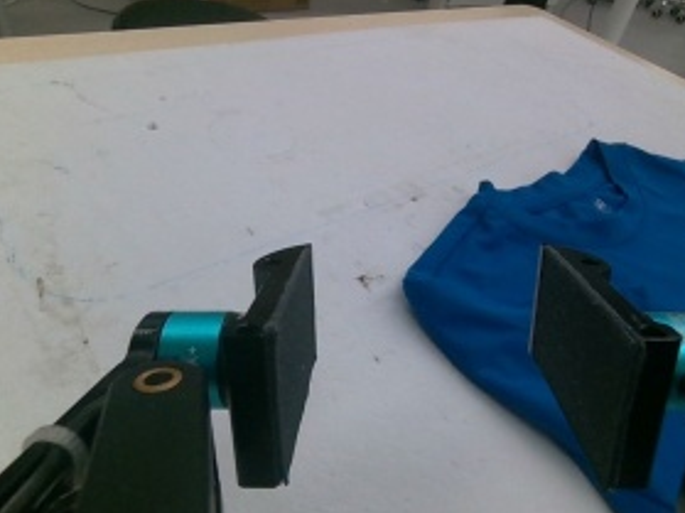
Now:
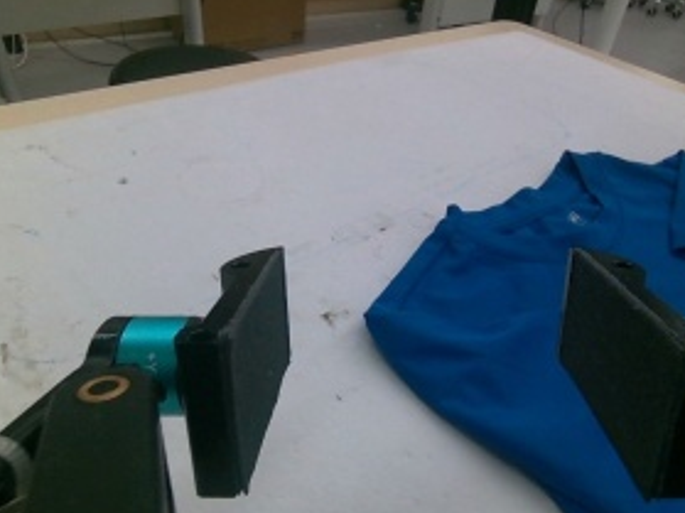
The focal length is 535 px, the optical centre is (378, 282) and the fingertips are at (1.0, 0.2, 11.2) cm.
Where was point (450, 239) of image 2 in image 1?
[483, 214]
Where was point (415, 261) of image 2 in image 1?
[449, 233]
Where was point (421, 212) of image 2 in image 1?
[450, 185]
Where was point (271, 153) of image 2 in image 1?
[300, 112]
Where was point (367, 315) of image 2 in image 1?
[403, 281]
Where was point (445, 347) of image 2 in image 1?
[480, 318]
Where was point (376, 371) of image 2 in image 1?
[413, 336]
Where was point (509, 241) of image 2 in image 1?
[538, 222]
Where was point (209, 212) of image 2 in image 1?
[241, 165]
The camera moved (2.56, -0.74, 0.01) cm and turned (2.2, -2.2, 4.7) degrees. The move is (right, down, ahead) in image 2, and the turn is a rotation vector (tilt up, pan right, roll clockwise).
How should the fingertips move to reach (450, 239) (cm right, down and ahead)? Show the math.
Same point in image 1: (483, 214)
Lens distortion: small
Without the rotation = (483, 214) rotated by (-2.2, 2.2, -4.7) degrees = (499, 225)
Shift in x = 499 - 450 = 49 px
Pixels from centre = 499 - 378 = 121 px
Depth = (focal length × move right - pixels from centre × move ahead) / shift = (535 × 2.56 - 121 × 0.01) / 49 = (1369.6 - 1.21) / 49 = 1368.39 / 49 = 27.9 cm
Right of the camera = (x - centre x) × depth / focal length = (450 - 378) × 27.9 / 535 = 3.8 cm
Down from the camera = (y - centre y) × depth / focal length = (239 - 282) × 27.9 / 535 = -2.2 cm
Offset = (right, down, depth) - fingertips = (3.8, -2.2, 27.9) - (1.0, 0.2, 11.2) = (2.8, -2.4, 16.7) cm
Is that point where the fingertips would close? no
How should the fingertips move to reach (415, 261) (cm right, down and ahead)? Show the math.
Same point in image 1: (449, 233)
Lens distortion: small
Without the rotation = (449, 233) rotated by (-2.2, 2.2, -4.7) degrees = (466, 247)
Shift in x = 466 - 415 = 51 px
Pixels from centre = 466 - 378 = 88 px
Depth = (focal length × move right - pixels from centre × move ahead) / shift = (535 × 2.56 - 88 × 0.01) / 51 = (1369.6 - 0.88) / 51 = 1368.72 / 51 = 26.8 cm
Right of the camera = (x - centre x) × depth / focal length = (415 - 378) × 26.8 / 535 = 1.9 cm
Down from the camera = (y - centre y) × depth / focal length = (261 - 282) × 26.8 / 535 = -1.1 cm
Offset = (right, down, depth) - fingertips = (1.9, -1.1, 26.8) - (1.0, 0.2, 11.2) = (0.9, -1.3, 15.6) cm
Is that point where the fingertips would close? no
